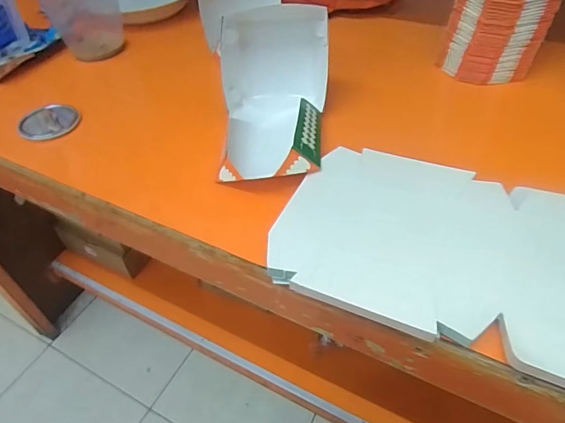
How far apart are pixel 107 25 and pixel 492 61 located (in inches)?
20.19

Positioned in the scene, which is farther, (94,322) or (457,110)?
(94,322)

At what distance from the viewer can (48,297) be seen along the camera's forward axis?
3.916 feet

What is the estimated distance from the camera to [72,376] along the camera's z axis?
1.133 m

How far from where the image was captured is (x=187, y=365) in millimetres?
1140

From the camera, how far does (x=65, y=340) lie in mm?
1197

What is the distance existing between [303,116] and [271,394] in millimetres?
861

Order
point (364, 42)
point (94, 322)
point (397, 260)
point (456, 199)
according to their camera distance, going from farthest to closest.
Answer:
point (94, 322) > point (364, 42) > point (456, 199) > point (397, 260)

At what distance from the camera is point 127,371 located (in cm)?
113.5

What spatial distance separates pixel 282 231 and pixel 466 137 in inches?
11.79

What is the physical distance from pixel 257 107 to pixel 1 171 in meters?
0.314

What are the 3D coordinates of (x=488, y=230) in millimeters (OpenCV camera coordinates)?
(172, 17, 354)

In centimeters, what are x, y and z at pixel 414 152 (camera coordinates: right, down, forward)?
(16.1, -7.2, 52.1)

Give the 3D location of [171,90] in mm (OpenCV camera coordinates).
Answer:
(-185, -201, 696)

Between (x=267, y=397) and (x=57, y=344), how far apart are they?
640 mm

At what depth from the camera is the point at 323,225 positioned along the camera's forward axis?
36.0 cm

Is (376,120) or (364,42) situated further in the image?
(364,42)

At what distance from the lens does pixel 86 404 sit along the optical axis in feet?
3.548

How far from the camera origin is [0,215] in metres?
0.944

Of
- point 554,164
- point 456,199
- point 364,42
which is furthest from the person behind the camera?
point 364,42

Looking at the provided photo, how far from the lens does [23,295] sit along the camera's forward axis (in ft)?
3.381

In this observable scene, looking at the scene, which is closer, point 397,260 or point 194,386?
point 397,260

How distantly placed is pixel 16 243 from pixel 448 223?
104.7 centimetres
